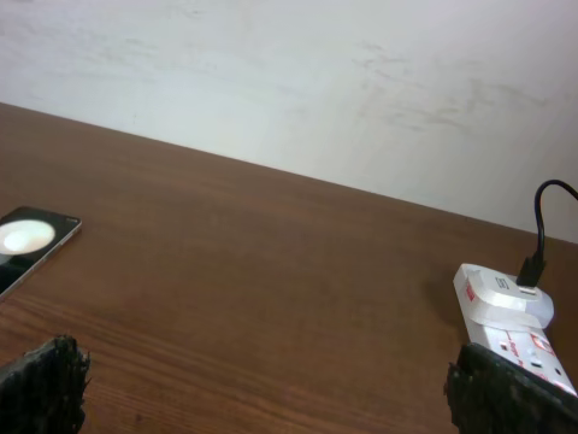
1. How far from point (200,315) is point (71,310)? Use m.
0.102 m.
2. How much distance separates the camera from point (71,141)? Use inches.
22.5 in.
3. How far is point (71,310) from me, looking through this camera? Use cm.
30.2 cm.
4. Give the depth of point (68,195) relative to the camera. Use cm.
44.4 cm.
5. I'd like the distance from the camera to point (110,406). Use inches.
9.6 in.
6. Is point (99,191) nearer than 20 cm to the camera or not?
No.
